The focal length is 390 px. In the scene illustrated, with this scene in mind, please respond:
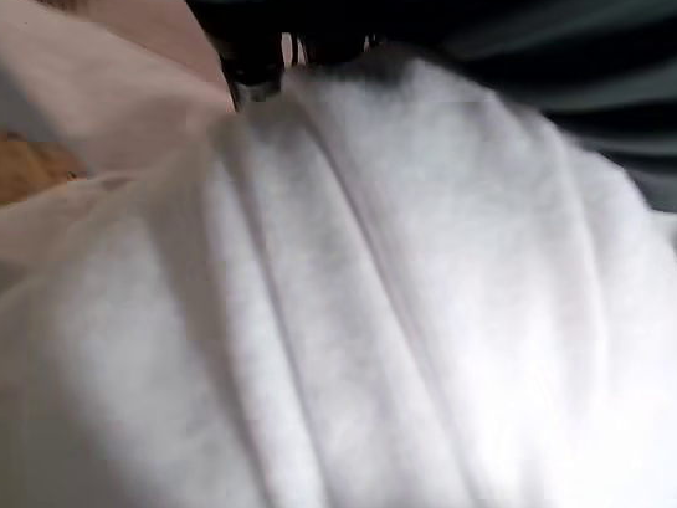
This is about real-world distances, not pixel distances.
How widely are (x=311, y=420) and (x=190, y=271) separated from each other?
3.1 cm

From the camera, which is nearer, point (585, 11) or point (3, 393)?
point (585, 11)

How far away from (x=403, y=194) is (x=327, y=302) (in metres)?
0.022

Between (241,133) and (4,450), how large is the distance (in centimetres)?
6.8

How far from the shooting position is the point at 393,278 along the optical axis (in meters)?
0.064

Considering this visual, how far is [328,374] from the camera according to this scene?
0.062m

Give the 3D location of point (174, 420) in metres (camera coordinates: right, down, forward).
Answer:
(-0.025, 0.025, 0.059)

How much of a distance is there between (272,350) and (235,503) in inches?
0.84

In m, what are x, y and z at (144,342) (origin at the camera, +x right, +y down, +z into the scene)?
(-0.030, 0.014, 0.062)

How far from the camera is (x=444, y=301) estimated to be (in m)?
0.065

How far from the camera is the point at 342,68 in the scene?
0.068 meters

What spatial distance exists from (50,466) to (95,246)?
35 millimetres

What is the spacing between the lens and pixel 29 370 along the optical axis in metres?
0.064

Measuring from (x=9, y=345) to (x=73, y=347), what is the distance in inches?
1.00

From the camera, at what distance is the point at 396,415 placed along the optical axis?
6.0cm

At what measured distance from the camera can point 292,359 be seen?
6.3 centimetres

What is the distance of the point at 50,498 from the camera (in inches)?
2.45

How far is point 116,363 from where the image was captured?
61mm

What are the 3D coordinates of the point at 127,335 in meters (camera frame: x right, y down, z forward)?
(-0.033, 0.013, 0.062)
